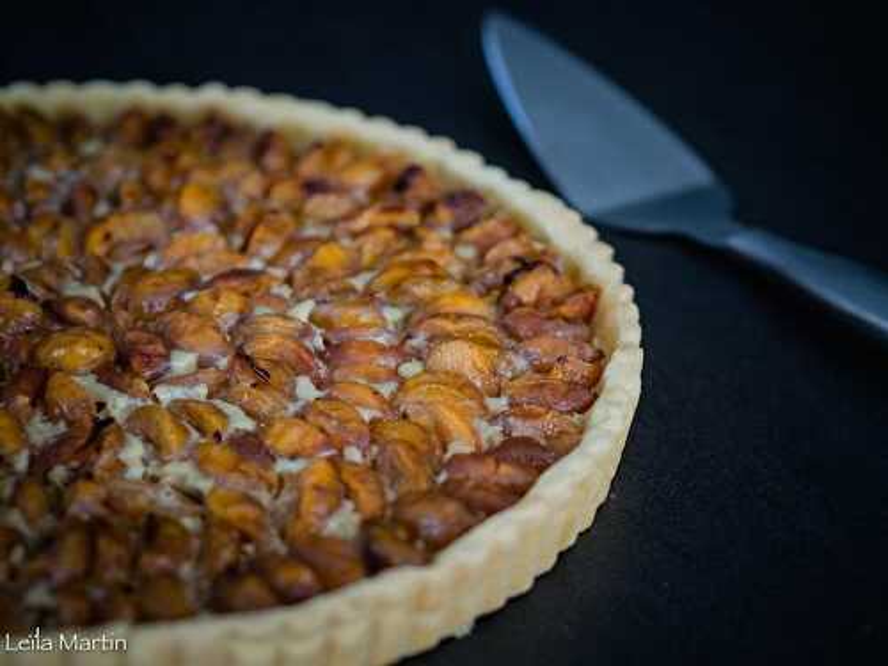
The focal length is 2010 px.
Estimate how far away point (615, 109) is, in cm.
79.7
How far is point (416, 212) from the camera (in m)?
0.695
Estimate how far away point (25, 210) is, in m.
0.683
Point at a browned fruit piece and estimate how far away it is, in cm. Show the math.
Pixel: (459, 329)
Endpoints: (411, 325), (499, 333)
Apparent size = sqrt((499 - 411)^2 + (333 - 325)^2) = 88 px
Physical size: about 2.8 cm
Depth = focal length * physical size / apparent size = 2010 * 2.8 / 88 = 64.0 cm
